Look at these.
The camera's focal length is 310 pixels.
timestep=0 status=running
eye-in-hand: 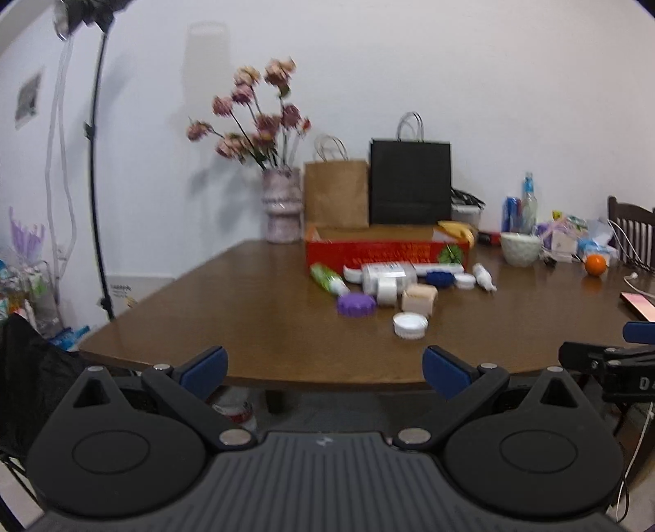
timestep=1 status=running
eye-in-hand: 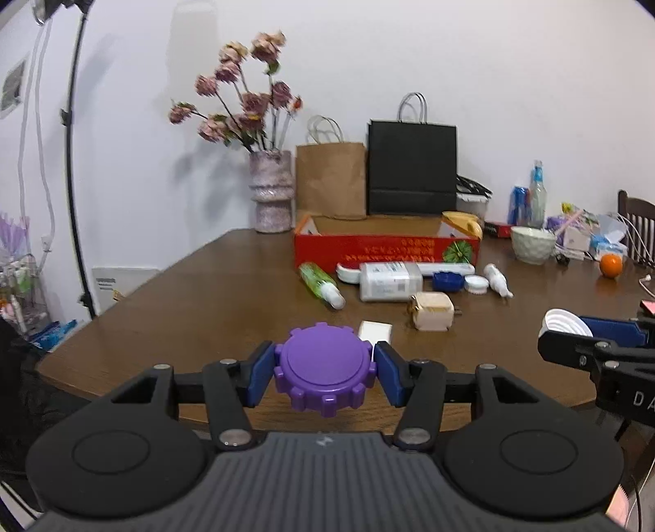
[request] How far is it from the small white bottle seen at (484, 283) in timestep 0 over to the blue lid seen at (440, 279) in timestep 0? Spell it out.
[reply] Eighty-two millimetres.
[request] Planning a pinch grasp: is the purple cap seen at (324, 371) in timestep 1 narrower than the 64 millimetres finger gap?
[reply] Yes.
